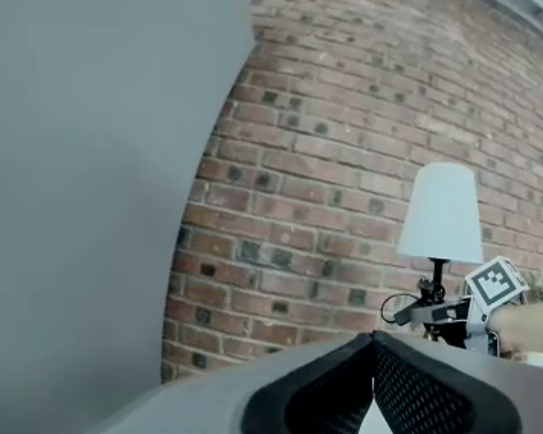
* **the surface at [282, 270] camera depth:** 0.553 metres
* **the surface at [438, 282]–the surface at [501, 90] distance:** 0.834 metres
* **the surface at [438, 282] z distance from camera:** 0.317 metres
